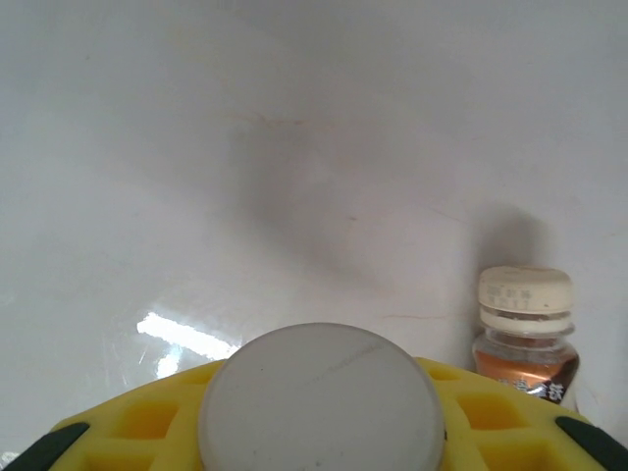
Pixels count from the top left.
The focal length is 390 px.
**what depth is the point at (466, 195) at**
156 mm.

**what depth is the point at (408, 398) at**
64 mm.

**what depth is the point at (294, 296) at**
157 mm.

**what depth is the point at (367, 291) at**
160 mm.

